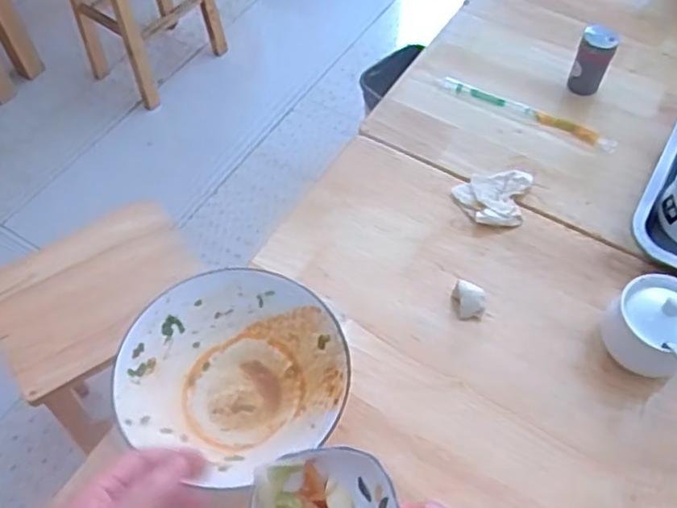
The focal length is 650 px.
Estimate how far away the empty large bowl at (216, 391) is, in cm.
59.7
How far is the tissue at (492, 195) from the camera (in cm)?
75.6
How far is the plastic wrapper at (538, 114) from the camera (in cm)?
84.3
